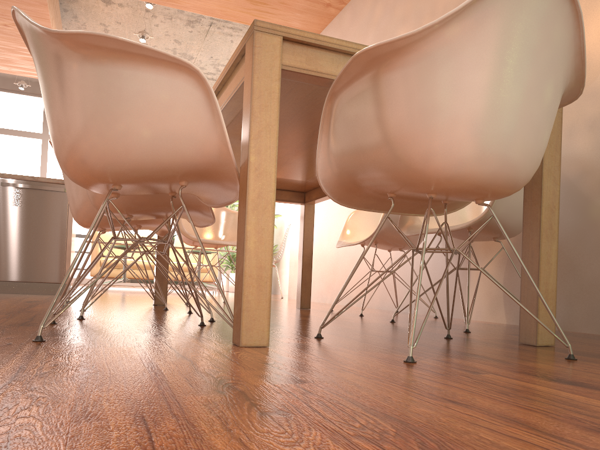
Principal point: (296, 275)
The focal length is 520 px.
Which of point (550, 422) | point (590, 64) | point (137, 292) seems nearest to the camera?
point (550, 422)

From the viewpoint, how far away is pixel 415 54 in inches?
46.6

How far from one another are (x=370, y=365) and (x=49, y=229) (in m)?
3.60

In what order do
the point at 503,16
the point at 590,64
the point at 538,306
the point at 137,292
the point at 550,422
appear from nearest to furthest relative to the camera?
the point at 550,422, the point at 503,16, the point at 538,306, the point at 590,64, the point at 137,292

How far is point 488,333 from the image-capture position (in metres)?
2.04

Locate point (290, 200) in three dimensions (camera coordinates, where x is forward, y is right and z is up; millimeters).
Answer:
(3443, -39, 500)

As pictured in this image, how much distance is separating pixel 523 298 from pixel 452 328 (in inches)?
23.9

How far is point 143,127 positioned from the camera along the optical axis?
1297mm

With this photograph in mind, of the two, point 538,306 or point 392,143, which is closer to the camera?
point 392,143

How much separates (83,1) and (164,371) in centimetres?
663

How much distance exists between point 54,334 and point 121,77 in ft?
2.22

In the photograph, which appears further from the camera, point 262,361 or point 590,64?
point 590,64

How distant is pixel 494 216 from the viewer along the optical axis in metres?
1.39

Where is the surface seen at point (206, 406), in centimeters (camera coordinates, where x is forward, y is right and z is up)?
(65, -11, -16)

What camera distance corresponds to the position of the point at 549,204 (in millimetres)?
1626

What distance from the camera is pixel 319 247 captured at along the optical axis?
5.14m

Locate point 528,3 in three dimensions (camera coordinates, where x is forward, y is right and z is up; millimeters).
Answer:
(1144, 514, 602)

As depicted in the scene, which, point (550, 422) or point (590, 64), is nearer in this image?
point (550, 422)

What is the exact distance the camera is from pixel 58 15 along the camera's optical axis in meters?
5.76

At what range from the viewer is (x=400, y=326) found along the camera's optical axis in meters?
2.22

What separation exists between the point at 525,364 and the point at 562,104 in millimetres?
788

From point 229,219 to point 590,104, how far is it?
8.21 ft

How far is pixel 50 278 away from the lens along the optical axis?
3.97m
